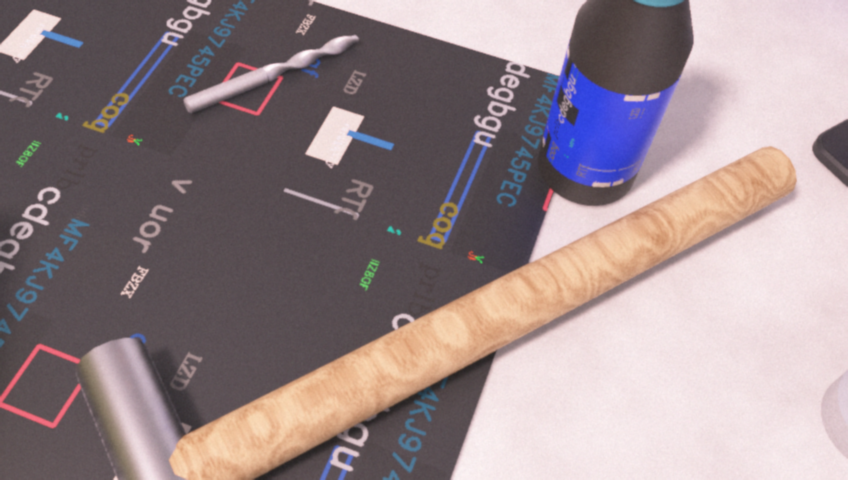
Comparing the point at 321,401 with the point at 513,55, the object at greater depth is the point at 513,55.
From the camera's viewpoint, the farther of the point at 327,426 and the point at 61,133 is the point at 61,133.
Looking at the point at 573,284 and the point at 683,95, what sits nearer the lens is the point at 573,284.
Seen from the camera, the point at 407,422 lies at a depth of 33 cm.
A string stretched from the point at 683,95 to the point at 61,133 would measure 31 cm.
